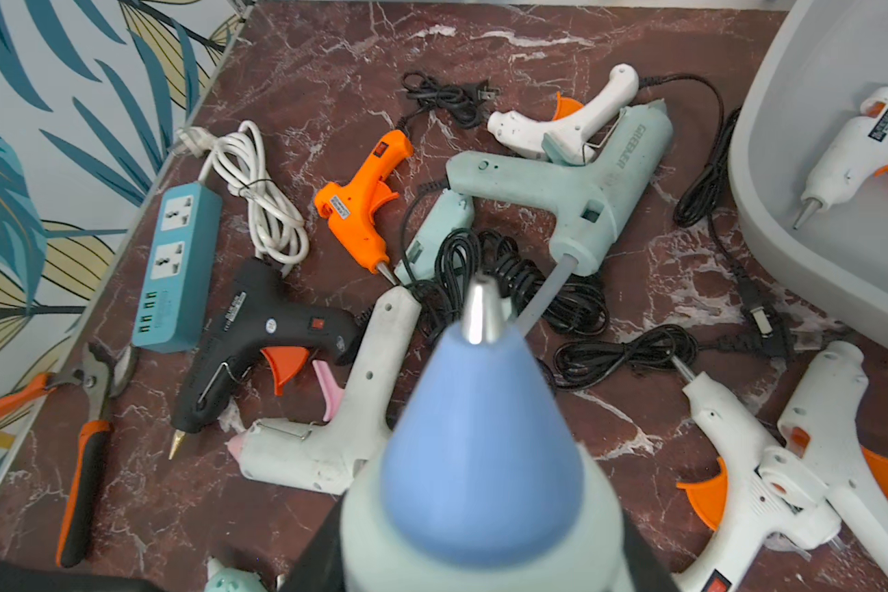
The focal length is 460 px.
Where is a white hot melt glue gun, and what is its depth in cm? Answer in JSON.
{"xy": [538, 140], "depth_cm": 40.3}
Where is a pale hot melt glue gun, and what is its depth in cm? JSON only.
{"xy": [885, 140], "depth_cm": 32.7}
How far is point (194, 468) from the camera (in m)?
0.405
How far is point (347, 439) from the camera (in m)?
0.338
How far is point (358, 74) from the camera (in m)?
0.523
